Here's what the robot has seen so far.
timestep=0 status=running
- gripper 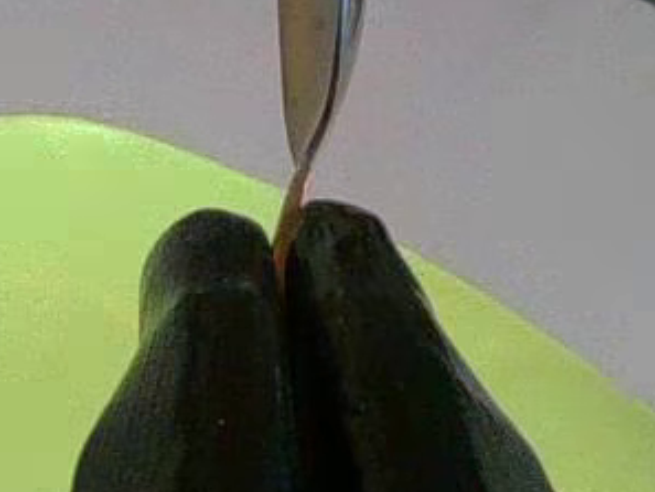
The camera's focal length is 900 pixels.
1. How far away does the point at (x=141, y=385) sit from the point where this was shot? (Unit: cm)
About 7.2 centimetres.
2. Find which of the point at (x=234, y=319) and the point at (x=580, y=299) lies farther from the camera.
The point at (x=580, y=299).
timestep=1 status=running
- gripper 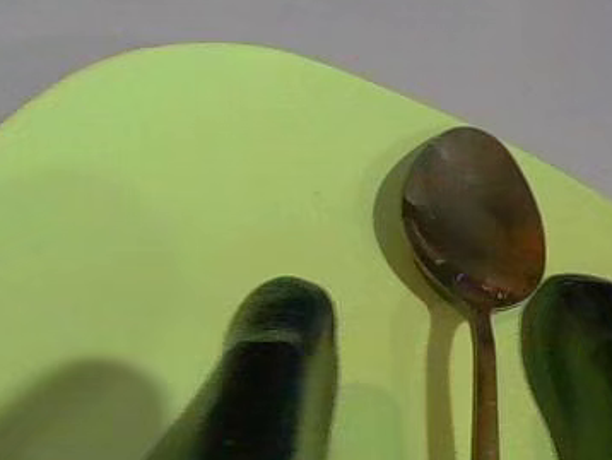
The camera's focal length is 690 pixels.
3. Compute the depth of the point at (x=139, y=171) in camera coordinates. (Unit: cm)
About 15.6 centimetres.
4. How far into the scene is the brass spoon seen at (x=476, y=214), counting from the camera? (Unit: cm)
About 18.0 centimetres.
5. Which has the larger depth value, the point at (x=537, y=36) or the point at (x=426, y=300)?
The point at (x=537, y=36).
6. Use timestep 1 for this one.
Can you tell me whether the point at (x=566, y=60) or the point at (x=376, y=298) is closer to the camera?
The point at (x=376, y=298).
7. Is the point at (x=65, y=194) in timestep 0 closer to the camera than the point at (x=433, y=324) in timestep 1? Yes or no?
No.
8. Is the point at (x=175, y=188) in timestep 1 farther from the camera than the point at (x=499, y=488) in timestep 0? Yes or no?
Yes.
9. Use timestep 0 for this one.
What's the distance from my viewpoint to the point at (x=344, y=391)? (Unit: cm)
About 7.1 centimetres.
